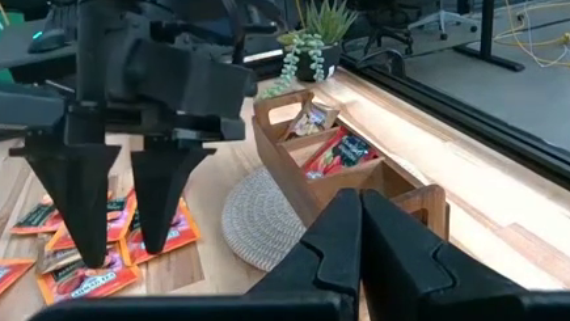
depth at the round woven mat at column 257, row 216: 39.7 cm
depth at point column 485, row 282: 5.8 cm
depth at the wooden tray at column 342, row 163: 37.8 cm
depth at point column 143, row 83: 24.4 cm
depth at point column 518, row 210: 35.1 cm
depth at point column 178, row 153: 29.6 cm
